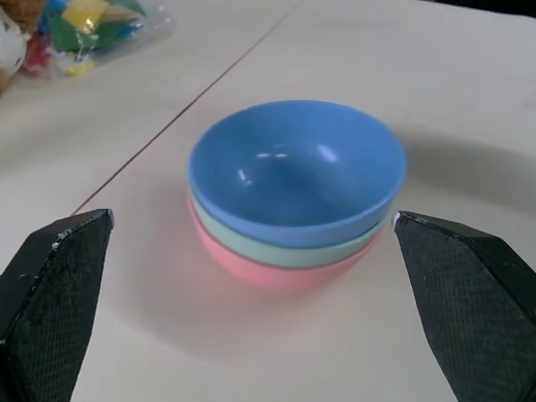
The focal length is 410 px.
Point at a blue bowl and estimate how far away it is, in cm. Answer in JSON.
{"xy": [294, 174], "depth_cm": 30.5}
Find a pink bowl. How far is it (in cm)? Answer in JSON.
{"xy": [256, 274], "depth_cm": 23.3}
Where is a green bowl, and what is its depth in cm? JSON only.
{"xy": [253, 249], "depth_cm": 22.1}
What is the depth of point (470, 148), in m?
0.37
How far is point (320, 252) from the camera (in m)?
0.22
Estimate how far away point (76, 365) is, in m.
0.08
